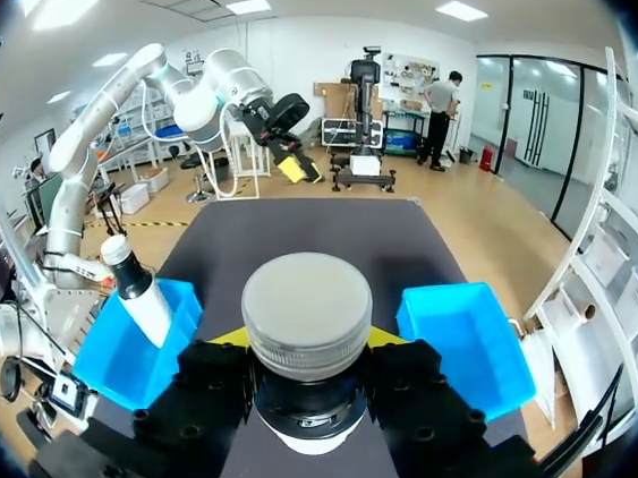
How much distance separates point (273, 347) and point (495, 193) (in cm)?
360.2

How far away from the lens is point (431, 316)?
369 millimetres

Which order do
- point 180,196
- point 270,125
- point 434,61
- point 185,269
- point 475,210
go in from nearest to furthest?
point 270,125 → point 185,269 → point 475,210 → point 180,196 → point 434,61

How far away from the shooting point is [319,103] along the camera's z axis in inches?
144.45

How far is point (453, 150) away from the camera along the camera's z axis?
3728mm

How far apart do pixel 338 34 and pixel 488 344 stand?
448.2 centimetres

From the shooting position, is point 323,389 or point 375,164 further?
point 375,164

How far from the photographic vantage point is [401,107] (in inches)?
142.41

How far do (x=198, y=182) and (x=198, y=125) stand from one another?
2331 mm

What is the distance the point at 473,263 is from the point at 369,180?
4.407 ft

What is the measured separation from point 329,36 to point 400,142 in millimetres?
2235

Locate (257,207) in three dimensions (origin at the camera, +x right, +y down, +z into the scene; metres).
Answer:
(-0.178, -0.091, 0.680)

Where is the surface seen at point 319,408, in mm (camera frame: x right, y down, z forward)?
(0, 73, 85)

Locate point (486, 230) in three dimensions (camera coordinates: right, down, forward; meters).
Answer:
(1.635, -0.083, 1.926)

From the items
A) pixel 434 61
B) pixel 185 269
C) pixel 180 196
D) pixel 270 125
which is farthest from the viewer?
pixel 434 61

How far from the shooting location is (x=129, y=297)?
23.0cm

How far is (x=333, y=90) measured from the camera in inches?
129.62

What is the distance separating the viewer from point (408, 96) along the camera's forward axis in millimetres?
3526

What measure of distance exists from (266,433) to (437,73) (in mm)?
4939

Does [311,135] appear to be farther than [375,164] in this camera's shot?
Yes

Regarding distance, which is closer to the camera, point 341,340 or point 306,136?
point 341,340

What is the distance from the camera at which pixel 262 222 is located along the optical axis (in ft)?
2.029

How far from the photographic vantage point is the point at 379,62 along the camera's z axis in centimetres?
320.3
